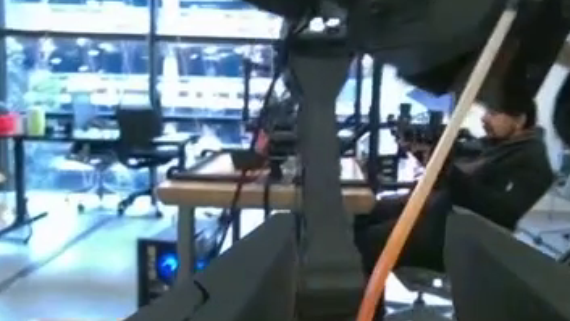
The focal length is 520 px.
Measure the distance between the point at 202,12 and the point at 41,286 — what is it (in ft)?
7.722

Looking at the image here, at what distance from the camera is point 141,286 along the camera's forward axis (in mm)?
2405

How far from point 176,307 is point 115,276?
3.322 m

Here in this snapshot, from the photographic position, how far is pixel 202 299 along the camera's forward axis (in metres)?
0.070

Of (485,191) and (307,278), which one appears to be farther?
(485,191)

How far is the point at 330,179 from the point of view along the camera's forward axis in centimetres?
56.5

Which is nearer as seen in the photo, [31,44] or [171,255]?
[171,255]

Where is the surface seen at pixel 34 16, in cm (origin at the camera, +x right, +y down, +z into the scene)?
(-200.2, -115.9, 432.8)

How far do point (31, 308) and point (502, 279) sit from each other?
3010 mm

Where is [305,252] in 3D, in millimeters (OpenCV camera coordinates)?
(23, 96, 552)

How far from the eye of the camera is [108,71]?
14.183 ft

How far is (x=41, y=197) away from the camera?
4479mm

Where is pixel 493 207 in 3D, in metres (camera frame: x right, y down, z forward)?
(0.818, 0.184, 1.993)

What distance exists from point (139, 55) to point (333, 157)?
4.011 meters

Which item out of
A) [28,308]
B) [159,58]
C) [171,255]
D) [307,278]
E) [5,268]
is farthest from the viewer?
[159,58]

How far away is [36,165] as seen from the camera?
4.455 m

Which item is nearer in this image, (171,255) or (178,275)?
(178,275)

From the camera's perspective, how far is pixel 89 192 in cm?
447.4

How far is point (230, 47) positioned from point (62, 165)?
170.0cm

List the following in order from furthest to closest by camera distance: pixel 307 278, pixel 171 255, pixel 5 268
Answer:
pixel 5 268 → pixel 171 255 → pixel 307 278

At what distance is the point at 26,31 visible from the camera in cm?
433.0

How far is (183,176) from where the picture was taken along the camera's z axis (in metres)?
1.938

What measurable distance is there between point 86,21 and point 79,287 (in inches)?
90.21
